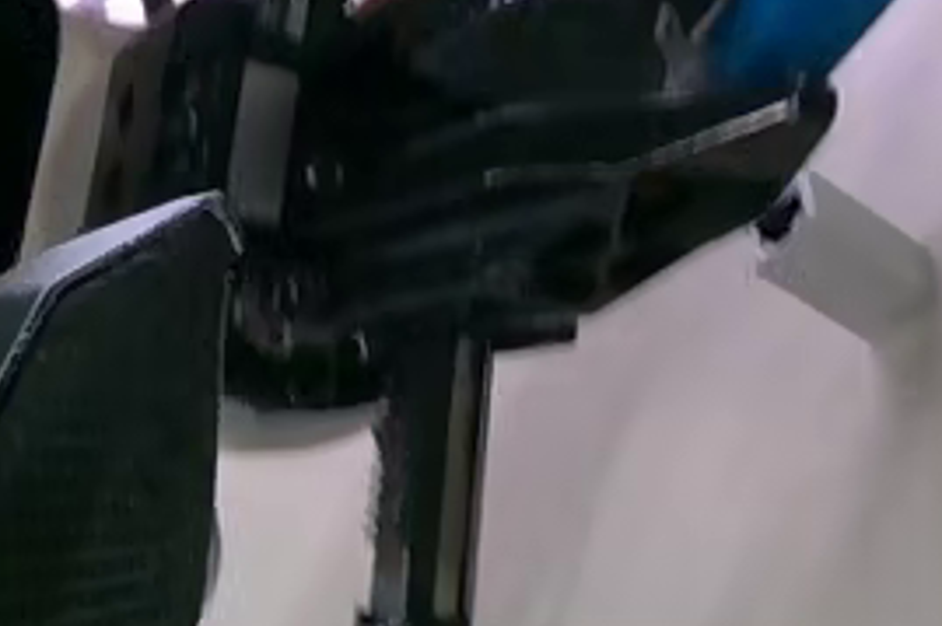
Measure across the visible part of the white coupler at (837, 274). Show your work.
Real span: about 2.2 cm
Endpoints: (814, 309), (877, 217)
Span in pixels = sqrt((877 - 814)^2 + (309 - 217)^2) = 112 px
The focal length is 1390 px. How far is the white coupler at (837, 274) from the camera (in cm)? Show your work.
Distance = focal length * real span / span in pixels = 1390 * 2.2 / 112 = 27.3 cm
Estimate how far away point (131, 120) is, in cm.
17.7
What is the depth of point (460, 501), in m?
0.17
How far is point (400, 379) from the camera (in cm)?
17.7
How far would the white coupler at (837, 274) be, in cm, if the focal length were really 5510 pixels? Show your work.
Distance = focal length * real span / span in pixels = 5510 * 2.2 / 112 = 108.2 cm
